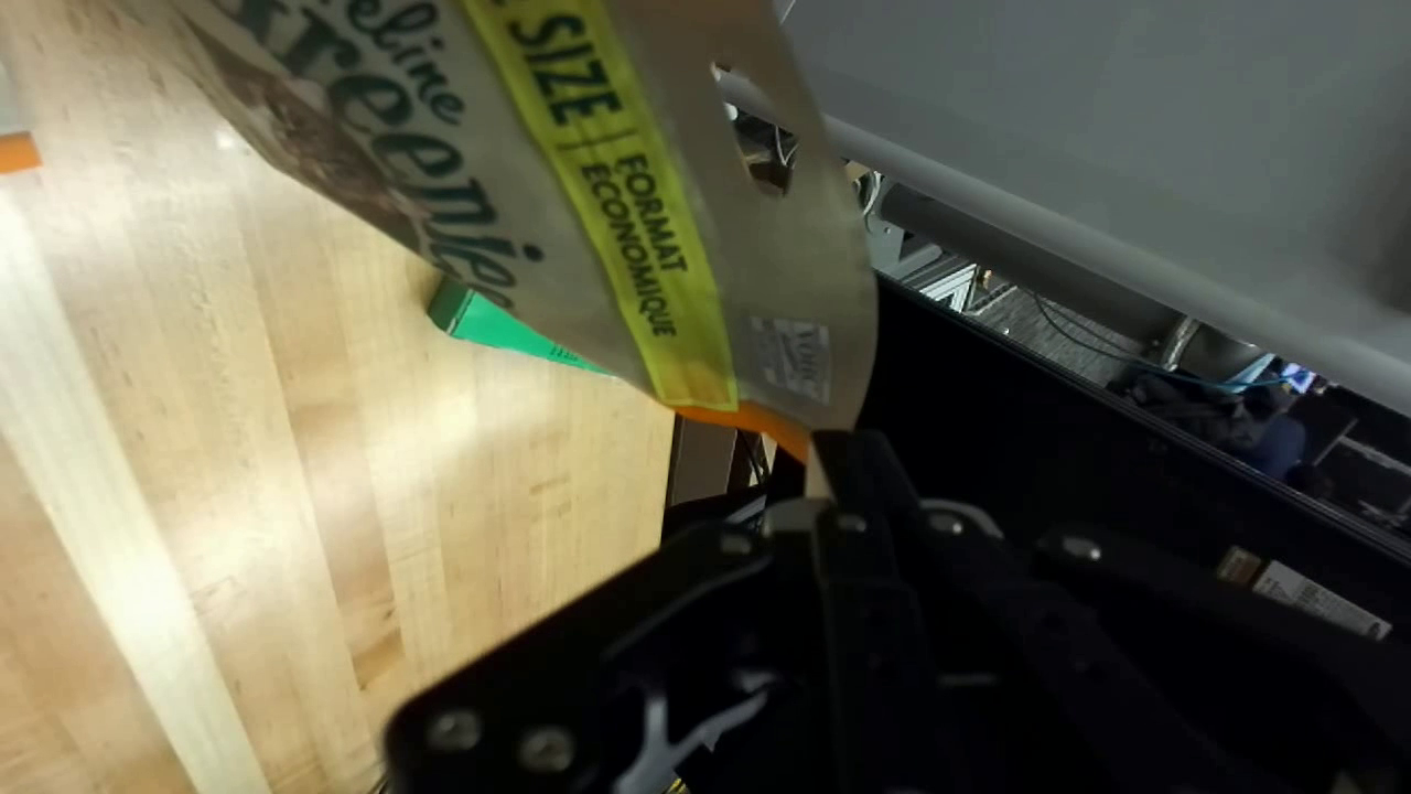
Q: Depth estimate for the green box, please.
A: 13 inches
